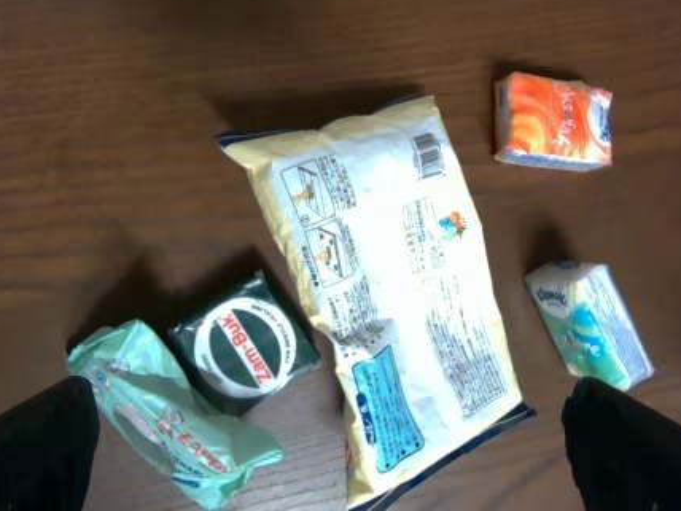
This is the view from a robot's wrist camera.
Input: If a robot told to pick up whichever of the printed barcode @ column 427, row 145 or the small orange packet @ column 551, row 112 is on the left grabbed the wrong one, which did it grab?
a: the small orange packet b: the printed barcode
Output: a
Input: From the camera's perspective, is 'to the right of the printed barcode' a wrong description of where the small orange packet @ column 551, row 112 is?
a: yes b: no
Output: b
